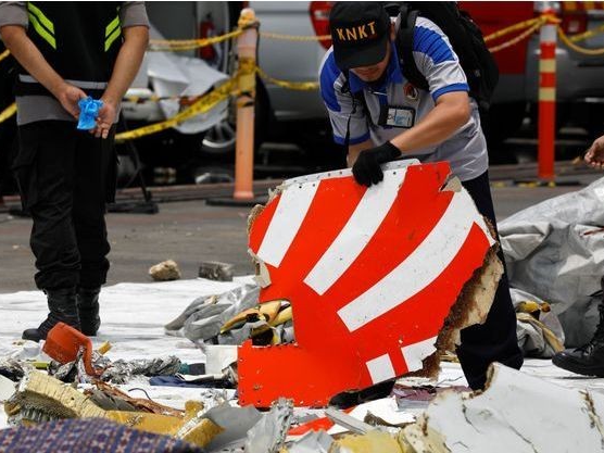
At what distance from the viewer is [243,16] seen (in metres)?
26.1

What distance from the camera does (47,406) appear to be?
9.74 meters

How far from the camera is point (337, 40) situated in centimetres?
1061

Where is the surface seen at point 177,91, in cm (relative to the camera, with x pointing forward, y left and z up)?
(2738, 97, 105)

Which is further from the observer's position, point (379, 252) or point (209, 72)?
point (209, 72)

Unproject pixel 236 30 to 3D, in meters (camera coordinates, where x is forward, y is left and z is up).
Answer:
(27.28, 0.51, 1.52)

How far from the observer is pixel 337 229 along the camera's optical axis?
1053 cm

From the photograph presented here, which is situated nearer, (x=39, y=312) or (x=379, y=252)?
(x=379, y=252)

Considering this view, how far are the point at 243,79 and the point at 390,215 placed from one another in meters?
16.3

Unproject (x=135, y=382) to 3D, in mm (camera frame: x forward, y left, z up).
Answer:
(11807, 561, -527)

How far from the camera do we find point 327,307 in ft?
34.6

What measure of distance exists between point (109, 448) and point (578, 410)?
189cm

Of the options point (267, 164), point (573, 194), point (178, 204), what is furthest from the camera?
point (267, 164)

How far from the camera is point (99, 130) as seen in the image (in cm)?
1360

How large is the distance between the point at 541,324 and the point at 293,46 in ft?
50.5

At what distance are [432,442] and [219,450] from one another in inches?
31.9

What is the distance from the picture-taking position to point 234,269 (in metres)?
18.5

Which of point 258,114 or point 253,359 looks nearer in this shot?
point 253,359

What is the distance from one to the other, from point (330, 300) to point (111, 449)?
3197mm

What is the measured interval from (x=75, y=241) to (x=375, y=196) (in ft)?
11.4

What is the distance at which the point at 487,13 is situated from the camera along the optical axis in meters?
32.0

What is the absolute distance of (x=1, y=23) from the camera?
1350 cm

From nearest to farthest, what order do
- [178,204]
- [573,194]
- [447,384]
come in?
[447,384]
[573,194]
[178,204]
